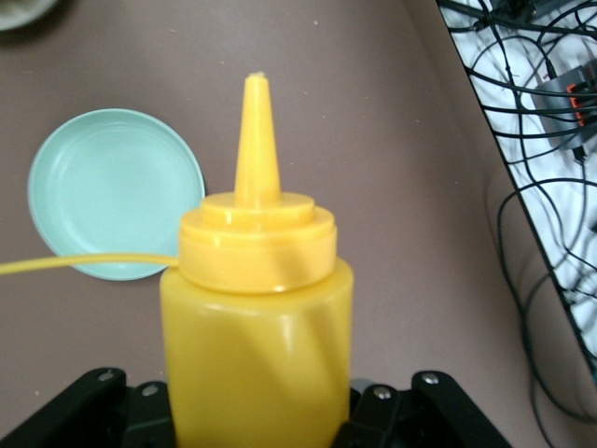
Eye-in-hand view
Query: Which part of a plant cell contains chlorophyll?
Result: Chlorophyll is found in the chloroplasts.
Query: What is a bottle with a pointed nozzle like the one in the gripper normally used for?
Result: It is normally used for squeezing out sauces such as mustard.
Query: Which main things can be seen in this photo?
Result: Squeeze bottle, plate, black gripper fingers, cables
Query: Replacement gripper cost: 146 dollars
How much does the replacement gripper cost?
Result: The replacement gripper costs 146 dollars.
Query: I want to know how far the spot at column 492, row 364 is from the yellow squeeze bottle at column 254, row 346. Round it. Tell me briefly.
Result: Looks like 55 cm.
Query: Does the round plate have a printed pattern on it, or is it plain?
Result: The plate is plain, with no printed pattern.
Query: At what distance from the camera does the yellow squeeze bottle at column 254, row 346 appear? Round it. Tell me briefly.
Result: 7 cm from the camera.
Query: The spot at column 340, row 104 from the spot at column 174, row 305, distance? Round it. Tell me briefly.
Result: My estimate is 43 cm.
